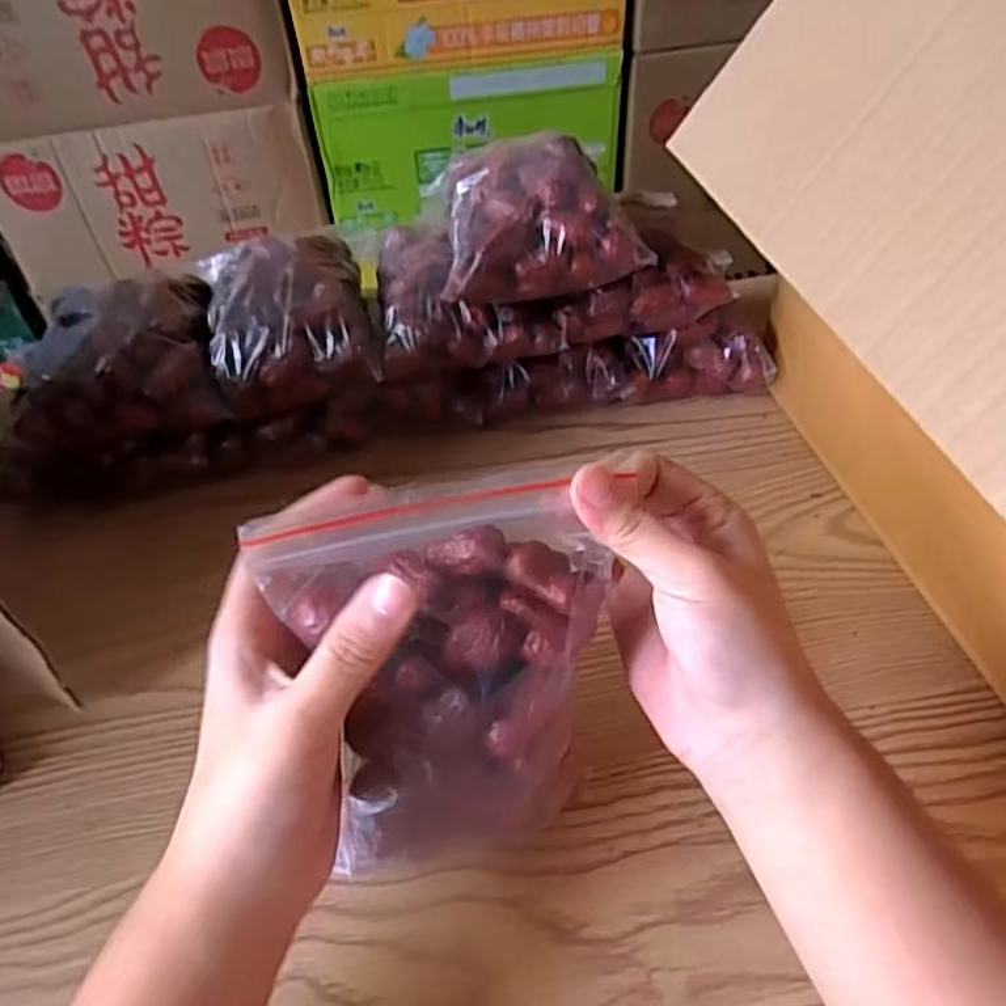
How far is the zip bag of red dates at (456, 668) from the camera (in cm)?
30.1
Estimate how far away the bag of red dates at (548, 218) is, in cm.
47.3
